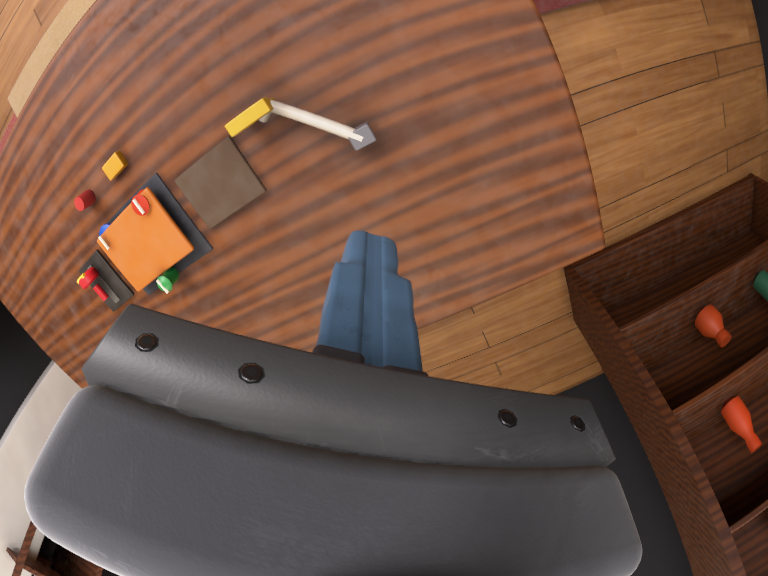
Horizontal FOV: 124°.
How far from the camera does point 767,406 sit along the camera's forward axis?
2.452 ft

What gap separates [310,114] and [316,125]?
0.64 inches

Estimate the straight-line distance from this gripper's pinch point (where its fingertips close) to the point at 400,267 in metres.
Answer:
0.412

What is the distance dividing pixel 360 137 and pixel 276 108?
113 millimetres

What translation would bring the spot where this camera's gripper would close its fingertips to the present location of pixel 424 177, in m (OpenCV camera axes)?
(0.064, -0.140, 0.327)

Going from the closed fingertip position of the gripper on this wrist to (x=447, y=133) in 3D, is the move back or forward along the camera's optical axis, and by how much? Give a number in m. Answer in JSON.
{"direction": "forward", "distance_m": 0.291}

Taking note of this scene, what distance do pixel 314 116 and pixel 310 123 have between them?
0.010 meters

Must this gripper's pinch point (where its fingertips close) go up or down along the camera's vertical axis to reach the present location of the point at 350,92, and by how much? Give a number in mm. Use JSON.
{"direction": "up", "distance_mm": 238}

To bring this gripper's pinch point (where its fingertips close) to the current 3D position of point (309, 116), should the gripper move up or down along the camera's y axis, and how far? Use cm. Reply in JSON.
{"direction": "up", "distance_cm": 19.7}

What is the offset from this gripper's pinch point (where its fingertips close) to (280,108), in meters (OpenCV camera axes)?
(-0.121, -0.207, 0.235)

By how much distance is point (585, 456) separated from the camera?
2.43 inches

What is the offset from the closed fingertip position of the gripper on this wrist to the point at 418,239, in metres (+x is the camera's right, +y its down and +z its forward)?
(0.059, -0.059, 0.383)

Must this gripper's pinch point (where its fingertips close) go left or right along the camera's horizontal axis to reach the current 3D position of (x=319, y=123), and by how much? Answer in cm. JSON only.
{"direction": "left", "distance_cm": 7.3}

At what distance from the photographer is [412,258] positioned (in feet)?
1.815

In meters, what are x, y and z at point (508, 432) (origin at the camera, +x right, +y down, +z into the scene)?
(0.025, 0.029, 0.063)

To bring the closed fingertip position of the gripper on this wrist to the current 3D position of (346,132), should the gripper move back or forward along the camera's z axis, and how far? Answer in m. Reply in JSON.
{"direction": "forward", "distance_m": 0.256}

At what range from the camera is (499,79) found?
39.7cm

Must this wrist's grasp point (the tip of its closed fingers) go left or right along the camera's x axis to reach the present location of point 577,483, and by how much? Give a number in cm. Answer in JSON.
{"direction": "right", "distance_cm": 4.5}

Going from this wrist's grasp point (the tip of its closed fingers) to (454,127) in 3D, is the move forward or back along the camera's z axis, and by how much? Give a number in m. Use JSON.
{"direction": "forward", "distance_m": 0.286}

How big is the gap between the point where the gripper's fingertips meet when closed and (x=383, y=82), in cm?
35.4
